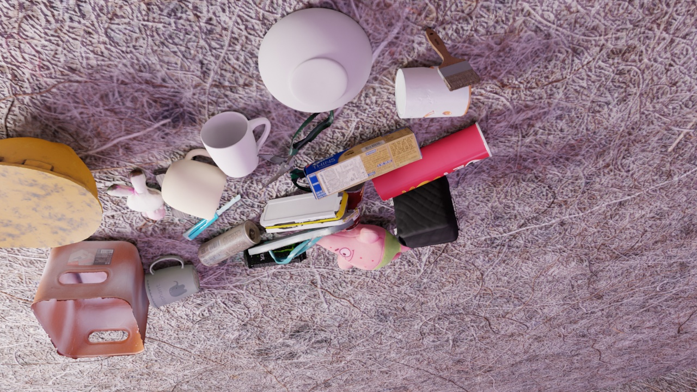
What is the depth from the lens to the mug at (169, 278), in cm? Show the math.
Opposite edges: (144, 282), (199, 282)
Physical size parallel to the image plane ≈ 12.4 cm
Size in pixels = 199 - 144 = 55 px
Focal length ≈ 500 px
Depth = focal length * physical size / size in pixels = 500 * 12.4 / 55 = 112.7 cm
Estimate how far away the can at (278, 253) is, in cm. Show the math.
Opposite edges: (244, 261), (306, 252)
Physical size parallel to the image plane ≈ 14.1 cm
Size in pixels = sqrt((306 - 244)^2 + (261 - 252)^2) = 63 px
Depth = focal length * physical size / size in pixels = 500 * 14.1 / 63 = 111.9 cm
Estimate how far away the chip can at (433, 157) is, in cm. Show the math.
Opposite edges: (375, 186), (485, 138)
Physical size parallel to the image plane ≈ 22.9 cm
Size in pixels = sqrt((485 - 375)^2 + (186 - 138)^2) = 120 px
Depth = focal length * physical size / size in pixels = 500 * 22.9 / 120 = 95.4 cm
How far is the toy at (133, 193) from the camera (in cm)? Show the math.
Opposite edges: (129, 173), (165, 214)
Physical size parallel to the image plane ≈ 10.3 cm
Size in pixels = sqrt((165 - 129)^2 + (214 - 173)^2) = 55 px
Depth = focal length * physical size / size in pixels = 500 * 10.3 / 55 = 93.6 cm
